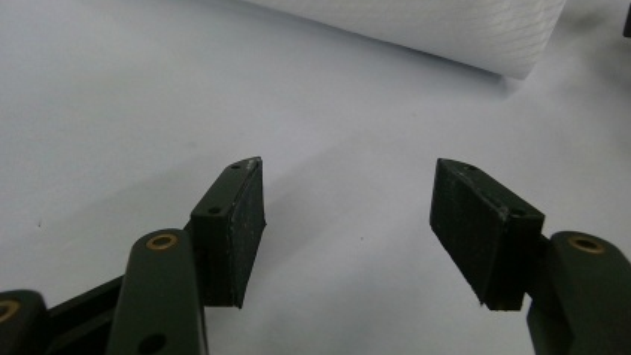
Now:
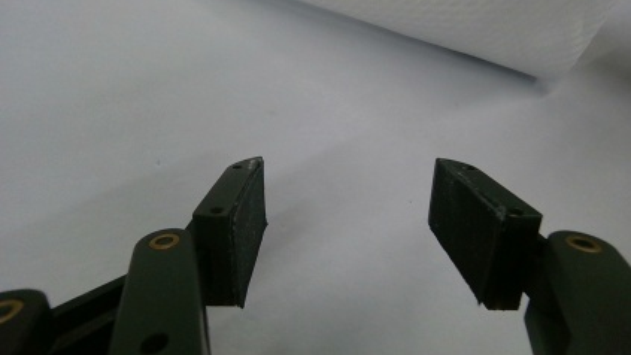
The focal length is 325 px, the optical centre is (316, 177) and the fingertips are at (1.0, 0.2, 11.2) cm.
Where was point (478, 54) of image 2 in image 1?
[439, 52]
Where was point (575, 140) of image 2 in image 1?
[546, 141]
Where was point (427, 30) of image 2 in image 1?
[383, 27]
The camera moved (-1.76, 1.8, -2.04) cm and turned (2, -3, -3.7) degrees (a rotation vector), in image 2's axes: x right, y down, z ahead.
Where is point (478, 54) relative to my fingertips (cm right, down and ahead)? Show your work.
In image 1: (439, 52)
Lens distortion: small
Corrected for the turn = (439, 52) rotated by (-2, 3, 3.7) degrees = (465, 71)
Disparity in y = 71 - 54 = 17 px
Pixels from centre = 71 - 177 = -106 px
Depth = (focal length · move down - pixels from centre · move ahead) / disparity = (325 · 1.8 - (-106) · (-2.04)) / 17 = (585 - 216.24) / 17 = 368.76 / 17 = 21.7 cm
Right of the camera = (x - centre x) · depth / focal length = (478 - 316) · 21.7 / 325 = 10.8 cm
Down from the camera = (y - centre y) · depth / focal length = (54 - 177) · 21.7 / 325 = -8.2 cm
From the fingertips = (right, down, depth) - fingertips = (10.8, -8.2, 21.7) - (1.0, 0.2, 11.2) = (9.8, -8.4, 10.5) cm
Between the fingers? no
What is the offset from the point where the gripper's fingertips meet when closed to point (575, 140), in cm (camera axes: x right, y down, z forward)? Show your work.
In image 1: (546, 141)
Lens distortion: small
Corrected for the turn = (546, 141) rotated by (-2, 3, 3.7) degrees = (573, 167)
Disparity in y = 167 - 140 = 27 px
Pixels from centre = 167 - 177 = -10 px
Depth = (focal length · move down - pixels from centre · move ahead) / disparity = (325 · 1.8 - (-10) · (-2.04)) / 27 = (585 - 20.4) / 27 = 564.6 / 27 = 20.9 cm
Right of the camera = (x - centre x) · depth / focal length = (575 - 316) · 20.9 / 325 = 16.7 cm
Down from the camera = (y - centre y) · depth / focal length = (140 - 177) · 20.9 / 325 = -2.4 cm
From the fingertips = (right, down, depth) - fingertips = (16.7, -2.4, 20.9) - (1.0, 0.2, 11.2) = (15.7, -2.6, 9.7) cm
Between the fingers? no
